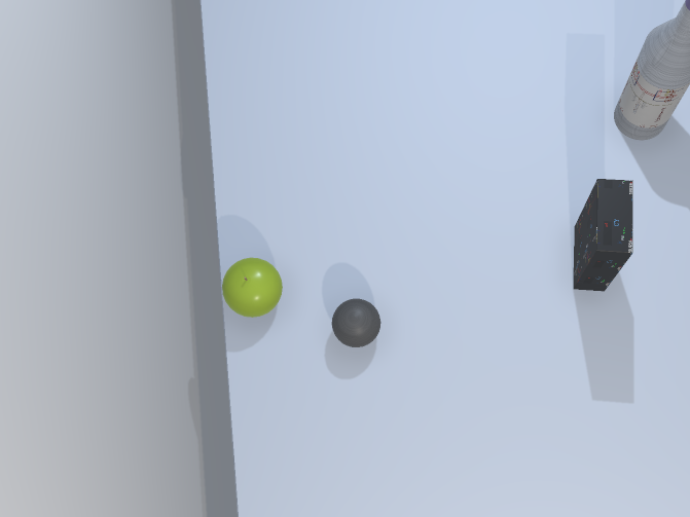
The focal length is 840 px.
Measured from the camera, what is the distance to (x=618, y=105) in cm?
119.4

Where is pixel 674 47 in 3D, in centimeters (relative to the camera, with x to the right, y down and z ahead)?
(39.9, -25.6, 100.7)

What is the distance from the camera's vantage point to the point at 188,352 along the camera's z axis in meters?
1.303

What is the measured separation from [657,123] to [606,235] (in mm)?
266

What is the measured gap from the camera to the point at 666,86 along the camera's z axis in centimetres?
106.1

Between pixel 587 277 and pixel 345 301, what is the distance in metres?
0.324

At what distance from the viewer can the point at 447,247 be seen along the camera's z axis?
119.1cm

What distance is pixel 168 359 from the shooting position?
3.897 feet

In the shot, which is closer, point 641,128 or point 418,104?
point 641,128

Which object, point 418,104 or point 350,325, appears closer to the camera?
point 350,325

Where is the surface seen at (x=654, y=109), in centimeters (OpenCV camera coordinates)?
(41.8, -20.1, 112.0)

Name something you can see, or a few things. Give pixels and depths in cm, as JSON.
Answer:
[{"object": "ball", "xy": [356, 323], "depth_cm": 110.3}, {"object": "box", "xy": [604, 234], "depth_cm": 99.2}, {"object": "bottle", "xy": [664, 68], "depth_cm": 103.1}]

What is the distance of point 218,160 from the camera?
126.8cm

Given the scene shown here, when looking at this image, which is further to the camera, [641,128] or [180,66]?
[180,66]

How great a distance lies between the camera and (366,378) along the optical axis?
3.760 feet

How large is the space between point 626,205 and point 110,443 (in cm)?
66.0

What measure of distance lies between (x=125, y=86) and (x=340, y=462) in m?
0.595

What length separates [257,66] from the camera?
131.0cm
